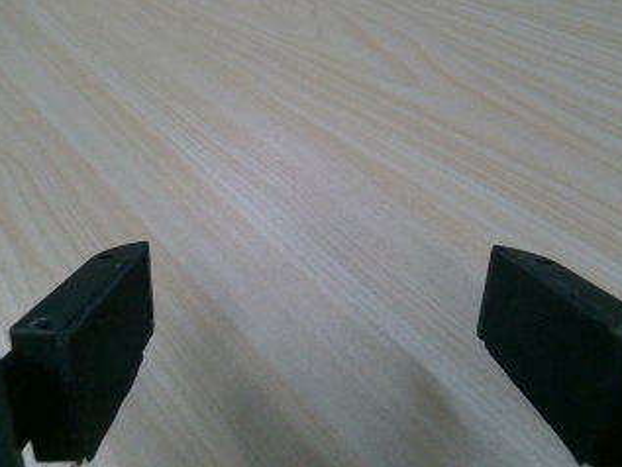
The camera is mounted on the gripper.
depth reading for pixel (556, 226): 15.1 centimeters.
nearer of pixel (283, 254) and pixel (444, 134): Pixel (283, 254).
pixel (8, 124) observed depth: 17.9 centimeters.
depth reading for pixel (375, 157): 16.9 centimeters.
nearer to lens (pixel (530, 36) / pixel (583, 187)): Pixel (583, 187).
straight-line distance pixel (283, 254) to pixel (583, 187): 11.1 centimeters.
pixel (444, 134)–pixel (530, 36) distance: 8.6 centimeters.
